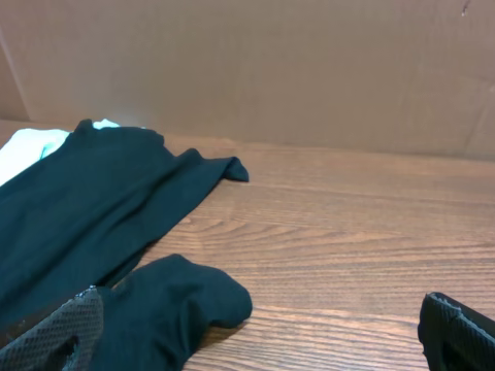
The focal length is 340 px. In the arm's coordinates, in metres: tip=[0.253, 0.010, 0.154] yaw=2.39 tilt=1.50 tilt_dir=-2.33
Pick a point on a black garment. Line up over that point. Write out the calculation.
Black garment: at (52, 237)
Where the gripper would land: below the picture
Offset right in the picture ~ -0.190 m
Offset up in the picture ~ 0.185 m
Picture right, in the arm's axes = (cos(yaw), sin(yaw)) = (cos(2.39), sin(2.39)) = (-0.731, 0.683)
Picture up, in the arm's axes = (-sin(yaw), cos(yaw)) = (-0.683, -0.731)
Move = offset right * picture right + offset up * picture up = -0.190 * (-0.731, 0.683) + 0.185 * (-0.683, -0.731) = (0.013, -0.265) m
Goal = tip + move = (0.253, 0.010) + (0.013, -0.265) = (0.266, -0.255) m
Length of the move = sqrt(0.013**2 + (-0.265)**2) = 0.265 m
Lined up before moving (within 0.02 m)? 0.265 >= 0.02, so no
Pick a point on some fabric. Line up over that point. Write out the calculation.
Fabric: at (177, 297)
Where the gripper would land: below the picture
Offset right in the picture ~ -0.055 m
Offset up in the picture ~ 0.121 m
Picture right, in the arm's axes = (cos(yaw), sin(yaw)) = (cos(2.39), sin(2.39)) = (-0.731, 0.683)
Picture up, in the arm's axes = (-sin(yaw), cos(yaw)) = (-0.683, -0.731)
Move = offset right * picture right + offset up * picture up = -0.055 * (-0.731, 0.683) + 0.121 * (-0.683, -0.731) = (-0.042, -0.126) m
Goal = tip + move = (0.253, 0.010) + (-0.042, -0.126) = (0.211, -0.116) m
Length of the move = sqrt((-0.042)**2 + (-0.126)**2) = 0.133 m
Lined up before moving (within 0.02 m)? 0.133 >= 0.02, so no
